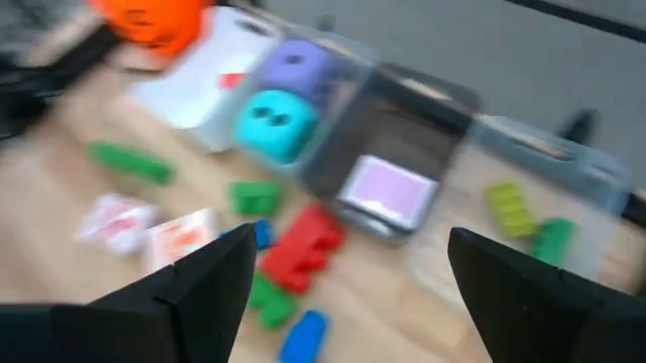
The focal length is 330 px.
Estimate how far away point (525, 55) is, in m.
1.54
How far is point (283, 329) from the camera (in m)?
0.37
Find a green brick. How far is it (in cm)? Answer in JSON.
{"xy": [270, 298], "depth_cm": 35.5}
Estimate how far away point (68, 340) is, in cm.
3.7
